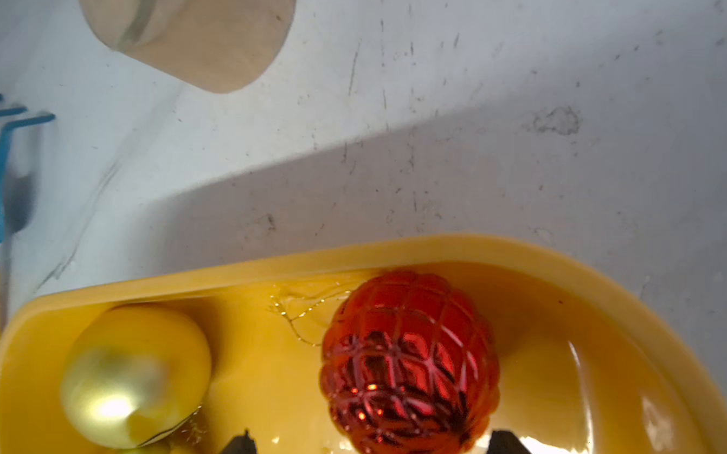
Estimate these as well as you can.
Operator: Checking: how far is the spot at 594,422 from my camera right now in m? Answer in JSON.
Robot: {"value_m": 0.118}
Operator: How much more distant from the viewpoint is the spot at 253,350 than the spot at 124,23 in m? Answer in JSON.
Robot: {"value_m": 0.036}
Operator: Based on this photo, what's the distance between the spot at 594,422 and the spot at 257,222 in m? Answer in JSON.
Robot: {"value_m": 0.155}
